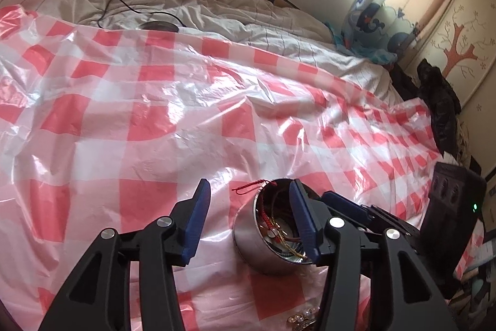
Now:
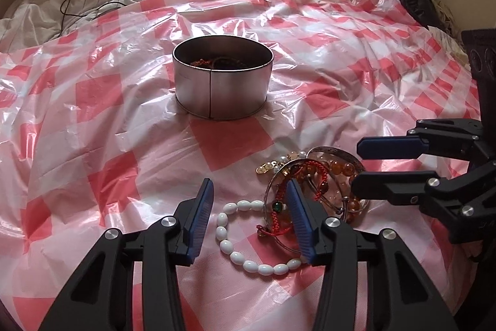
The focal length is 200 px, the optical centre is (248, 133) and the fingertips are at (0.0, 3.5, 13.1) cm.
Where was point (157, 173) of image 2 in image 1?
[218, 320]
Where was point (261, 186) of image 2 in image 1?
[287, 328]
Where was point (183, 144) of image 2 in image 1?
[243, 300]
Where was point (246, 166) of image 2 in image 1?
[282, 317]
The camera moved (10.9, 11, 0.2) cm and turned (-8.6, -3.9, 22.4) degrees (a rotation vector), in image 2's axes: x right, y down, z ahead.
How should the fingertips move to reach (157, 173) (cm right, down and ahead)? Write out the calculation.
Match in image 1: (218, 320)
Lens distortion: too large to triangulate
Estimated depth ~ 13.6 cm
Right of the camera ~ -6.8 cm
Down from the camera ~ 3.0 cm
From the fingertips = (right, down, depth) - fingertips = (-6.8, 3.0, 13.6) - (0.0, 3.5, 13.1) = (-6.8, -0.5, 0.5) cm
Between the fingers? no
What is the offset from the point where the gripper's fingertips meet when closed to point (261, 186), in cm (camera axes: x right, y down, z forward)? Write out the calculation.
Match in image 1: (287, 328)
Lens distortion: too large to triangulate
Estimated depth ~ 14.5 cm
Right of the camera = (x - centre x) * depth / focal length = (261 - 248) * 14.5 / 200 = 0.9 cm
Down from the camera = (y - centre y) * depth / focal length = (186 - 133) * 14.5 / 200 = 3.8 cm
From the fingertips = (right, down, depth) - fingertips = (0.9, 3.8, 14.5) - (0.0, 3.5, 13.1) = (0.9, 0.3, 1.4) cm
Between the fingers? maybe
